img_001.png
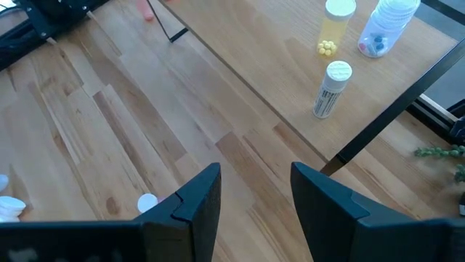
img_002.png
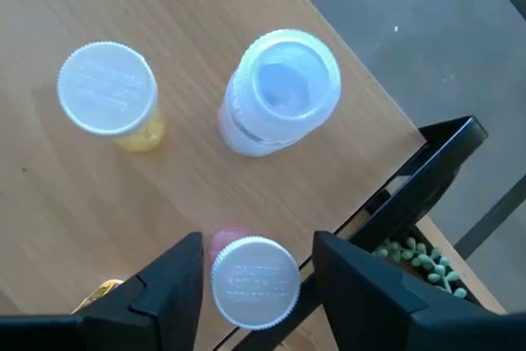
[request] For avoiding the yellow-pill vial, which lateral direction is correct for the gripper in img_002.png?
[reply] right
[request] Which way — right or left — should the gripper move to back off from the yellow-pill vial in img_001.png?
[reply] left
